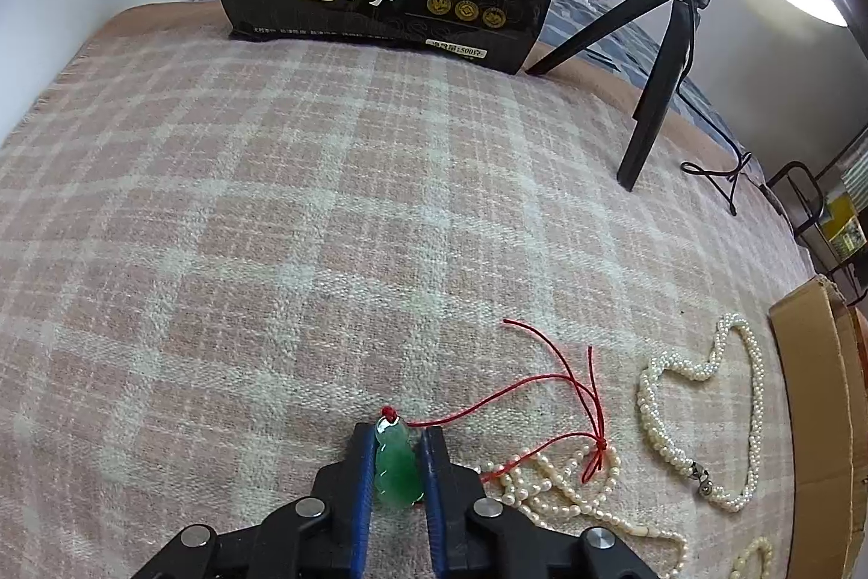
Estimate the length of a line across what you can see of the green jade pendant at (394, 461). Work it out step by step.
Real size ≈ 3.4 cm
Edges: (384, 406), (403, 509)
Apparent size = √((403 - 384)² + (509 - 406)²) = 105 px
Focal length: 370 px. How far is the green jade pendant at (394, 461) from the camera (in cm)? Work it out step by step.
Distance = focal length · real size / apparent size = 370 · 3.4 / 105 = 12.0 cm
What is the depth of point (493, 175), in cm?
16.8
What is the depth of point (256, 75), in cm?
17.6
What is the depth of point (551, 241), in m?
0.159
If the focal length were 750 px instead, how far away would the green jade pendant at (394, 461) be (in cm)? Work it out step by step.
Distance = focal length · real size / apparent size = 750 · 3.4 / 105 = 24.3 cm
